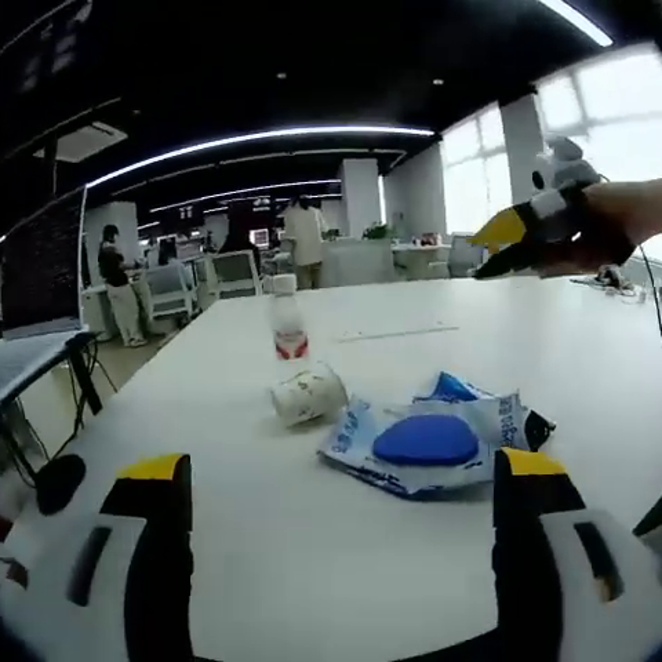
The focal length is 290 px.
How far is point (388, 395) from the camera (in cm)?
41.5
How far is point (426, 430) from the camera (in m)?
0.293
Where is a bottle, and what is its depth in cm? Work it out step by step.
Position in the image: (288, 330)
Endpoints: (280, 274), (293, 357)
Size in the image = √((293 - 280)² + (357 - 274)²) = 84 px
True size ≈ 11.4 cm
Distance from the camera = focal length · true size / size in the image = 290 · 11.4 / 84 = 39.4 cm
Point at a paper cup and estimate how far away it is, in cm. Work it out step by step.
Position in the image: (313, 393)
Endpoints: (276, 412), (339, 380)
Size in the image = √((339 - 276)² + (412 - 380)²) = 71 px
True size ≈ 8.6 cm
Distance from the camera = focal length · true size / size in the image = 290 · 8.6 / 71 = 35.1 cm
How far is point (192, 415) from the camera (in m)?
0.378
